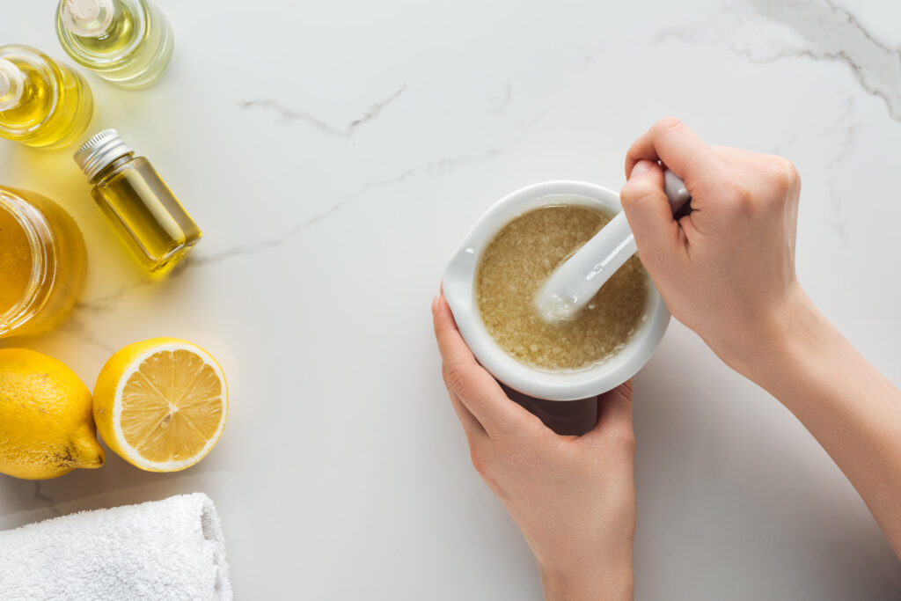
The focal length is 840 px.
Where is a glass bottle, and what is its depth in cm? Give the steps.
Position in the image: (137, 201)
Edges: (90, 139), (179, 260)
Size in pixels = √((179 - 90)² + (260 - 139)²) = 150 px
Physical size ≈ 7.1 cm
Depth = focal length · physical size / size in pixels = 840 · 7.1 / 150 = 39.8 cm
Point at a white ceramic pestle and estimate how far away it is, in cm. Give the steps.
Position in the image: (597, 261)
Edges: (540, 313), (681, 180)
Size in pixels = √((681 - 540)² + (313 - 180)²) = 194 px
Physical size ≈ 8.1 cm
Depth = focal length · physical size / size in pixels = 840 · 8.1 / 194 = 35.1 cm
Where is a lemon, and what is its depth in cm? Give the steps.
Position in the image: (161, 404)
Edges: (94, 419), (227, 388)
Size in pixels = √((227 - 94)² + (419 - 388)²) = 137 px
Physical size ≈ 6.4 cm
Depth = focal length · physical size / size in pixels = 840 · 6.4 / 137 = 39.2 cm
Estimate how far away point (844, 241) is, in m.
0.421
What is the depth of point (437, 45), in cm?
41.9
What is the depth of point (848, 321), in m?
0.420
